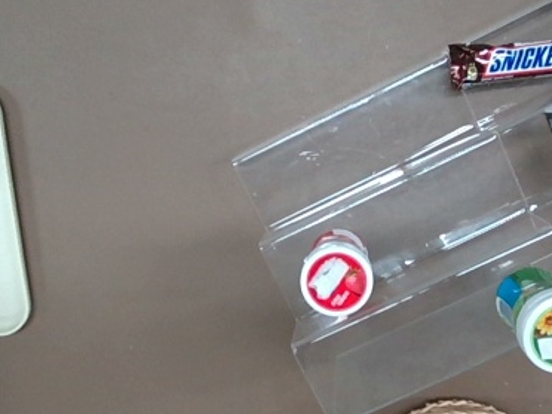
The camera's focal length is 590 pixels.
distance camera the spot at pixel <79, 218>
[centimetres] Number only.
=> 60.3
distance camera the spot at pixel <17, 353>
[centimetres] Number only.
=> 63.4
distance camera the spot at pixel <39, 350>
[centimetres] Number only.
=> 63.1
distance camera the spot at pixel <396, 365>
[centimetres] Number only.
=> 49.0
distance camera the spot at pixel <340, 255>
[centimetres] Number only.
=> 39.7
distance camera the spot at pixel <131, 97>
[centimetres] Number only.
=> 57.8
